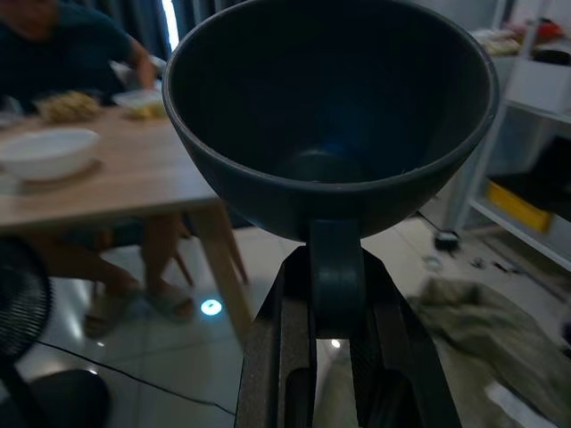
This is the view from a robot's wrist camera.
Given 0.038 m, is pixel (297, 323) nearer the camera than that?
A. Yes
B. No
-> B
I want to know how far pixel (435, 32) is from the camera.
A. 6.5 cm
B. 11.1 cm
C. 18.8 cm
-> B
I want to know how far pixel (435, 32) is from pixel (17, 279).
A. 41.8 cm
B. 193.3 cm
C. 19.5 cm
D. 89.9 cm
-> D
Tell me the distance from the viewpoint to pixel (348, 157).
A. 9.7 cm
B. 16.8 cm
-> B
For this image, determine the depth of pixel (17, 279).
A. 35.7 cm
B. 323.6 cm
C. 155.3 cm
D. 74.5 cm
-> D
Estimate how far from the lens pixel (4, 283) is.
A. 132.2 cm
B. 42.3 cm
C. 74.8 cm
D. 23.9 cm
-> C
